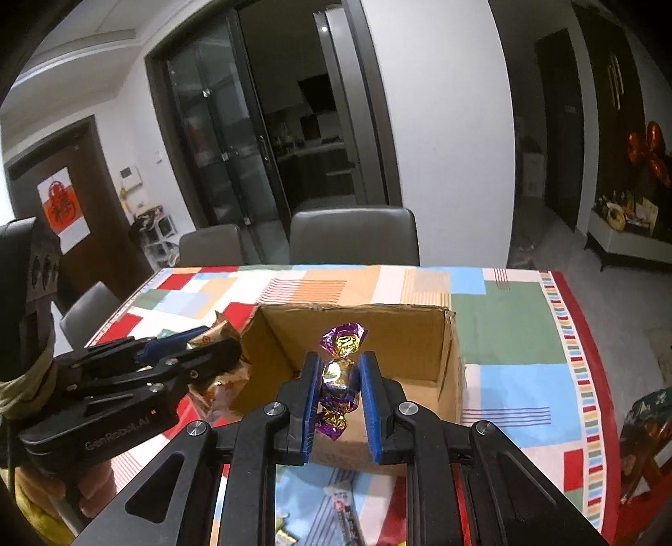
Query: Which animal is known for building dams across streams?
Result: The beaver
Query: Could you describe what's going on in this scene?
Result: A black gripper with blue-lined jaws holds a shiny purple and gold wrapped candy in front of an open box on a dining table. Another gripper on the left holds a crinkly gold-brown package. Behind the table are grey chairs, a white wall and dark-framed glass doors leading to a dim room.
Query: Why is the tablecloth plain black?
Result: It isn't; it's a colourful patchwork pattern.
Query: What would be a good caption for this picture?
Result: Sweet catch at the dining table
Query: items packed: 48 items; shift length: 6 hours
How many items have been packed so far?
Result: So far, 48 items have been packed.
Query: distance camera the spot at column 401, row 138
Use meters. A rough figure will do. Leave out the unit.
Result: 1.05
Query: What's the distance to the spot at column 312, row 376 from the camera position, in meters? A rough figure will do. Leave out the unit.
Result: 0.10
